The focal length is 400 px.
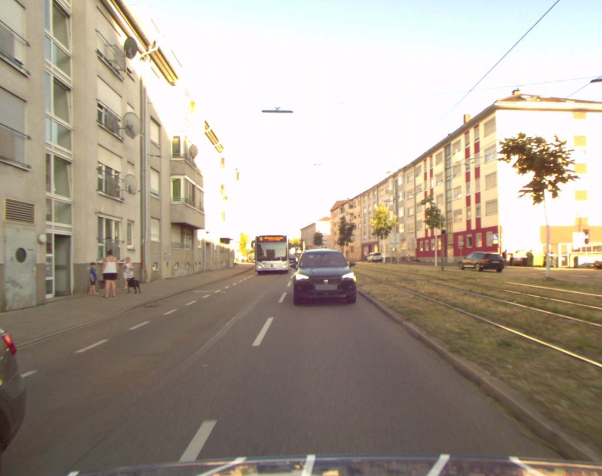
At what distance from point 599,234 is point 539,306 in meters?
38.3

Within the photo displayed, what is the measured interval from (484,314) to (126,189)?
14784 mm

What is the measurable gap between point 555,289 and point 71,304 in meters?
16.5

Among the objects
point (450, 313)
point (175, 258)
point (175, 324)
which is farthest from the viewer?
point (175, 258)

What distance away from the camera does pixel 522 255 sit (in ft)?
123

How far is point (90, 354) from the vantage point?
6.95 metres

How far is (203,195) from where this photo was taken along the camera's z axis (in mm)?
29644

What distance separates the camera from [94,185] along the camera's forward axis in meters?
15.5

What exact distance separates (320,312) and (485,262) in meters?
21.0

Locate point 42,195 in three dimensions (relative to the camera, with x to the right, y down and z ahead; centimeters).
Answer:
(-789, -126, 1242)

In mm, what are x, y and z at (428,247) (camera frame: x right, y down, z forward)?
(19705, 1628, 60332)

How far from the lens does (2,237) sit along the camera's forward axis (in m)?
10.7

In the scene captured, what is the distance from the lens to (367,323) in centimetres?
896

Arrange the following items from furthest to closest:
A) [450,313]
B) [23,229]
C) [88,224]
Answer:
[88,224]
[23,229]
[450,313]

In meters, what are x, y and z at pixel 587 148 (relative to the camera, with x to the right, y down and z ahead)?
(28.99, -8.90, 39.53)

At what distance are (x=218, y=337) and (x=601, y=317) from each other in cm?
813

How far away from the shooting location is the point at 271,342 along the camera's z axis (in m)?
7.39

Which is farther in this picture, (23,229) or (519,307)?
(23,229)

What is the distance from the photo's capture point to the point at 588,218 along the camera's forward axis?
128ft

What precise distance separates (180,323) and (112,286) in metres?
5.52

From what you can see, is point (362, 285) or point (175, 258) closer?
point (362, 285)

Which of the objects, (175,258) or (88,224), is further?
(175,258)

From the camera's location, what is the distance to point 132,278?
1688 cm
